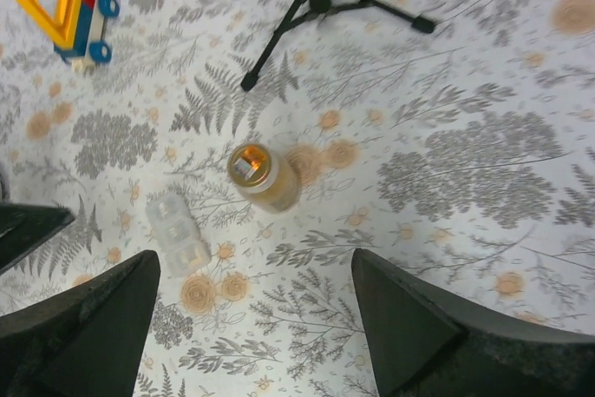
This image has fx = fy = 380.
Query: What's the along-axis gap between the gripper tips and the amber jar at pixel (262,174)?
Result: 5.2 in more.
